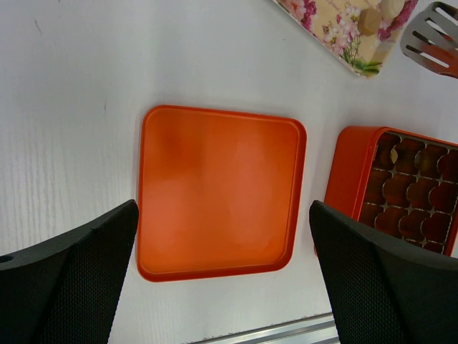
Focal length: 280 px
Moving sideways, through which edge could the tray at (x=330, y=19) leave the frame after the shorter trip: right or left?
Right.
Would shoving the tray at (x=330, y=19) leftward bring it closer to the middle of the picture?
Yes.
